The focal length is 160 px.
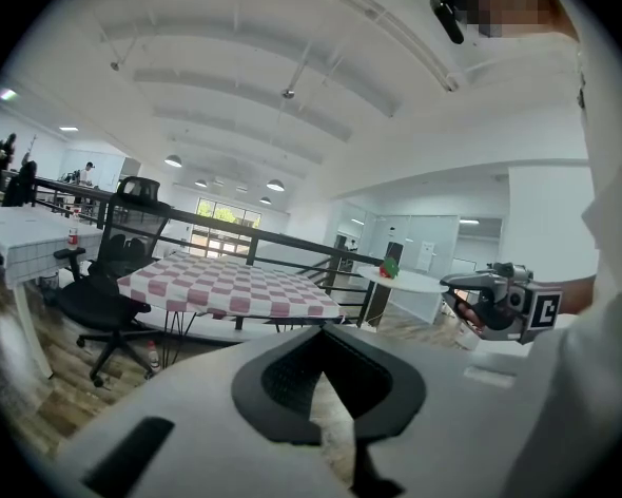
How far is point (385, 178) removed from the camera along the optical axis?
2.346 metres

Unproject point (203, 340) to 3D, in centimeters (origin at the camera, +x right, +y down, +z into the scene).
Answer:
(-95.5, 80.3, 115.5)

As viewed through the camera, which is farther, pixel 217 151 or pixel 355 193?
pixel 217 151

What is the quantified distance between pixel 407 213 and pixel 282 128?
13.971 feet

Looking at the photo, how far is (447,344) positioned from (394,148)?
3.506m

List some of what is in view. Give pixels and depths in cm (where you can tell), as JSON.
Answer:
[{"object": "plate", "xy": [411, 282]}, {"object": "table", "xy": [218, 288], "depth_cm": 69.4}]

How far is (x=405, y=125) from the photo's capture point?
2038 millimetres

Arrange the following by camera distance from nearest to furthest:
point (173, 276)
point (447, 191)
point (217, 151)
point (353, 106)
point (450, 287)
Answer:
point (450, 287), point (173, 276), point (353, 106), point (447, 191), point (217, 151)

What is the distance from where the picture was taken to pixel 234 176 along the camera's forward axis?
6.394 meters

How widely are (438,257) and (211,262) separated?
4226mm

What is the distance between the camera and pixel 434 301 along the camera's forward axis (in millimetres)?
2970

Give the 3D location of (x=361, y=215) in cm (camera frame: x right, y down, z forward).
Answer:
(166.9, -111.8, 513.9)

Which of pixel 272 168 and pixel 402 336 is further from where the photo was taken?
pixel 272 168

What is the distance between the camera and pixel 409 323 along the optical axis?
275.2 centimetres

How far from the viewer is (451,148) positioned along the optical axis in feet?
4.443

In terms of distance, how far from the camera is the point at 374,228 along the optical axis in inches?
206.67

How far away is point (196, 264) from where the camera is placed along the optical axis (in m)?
0.906

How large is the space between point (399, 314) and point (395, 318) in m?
0.330
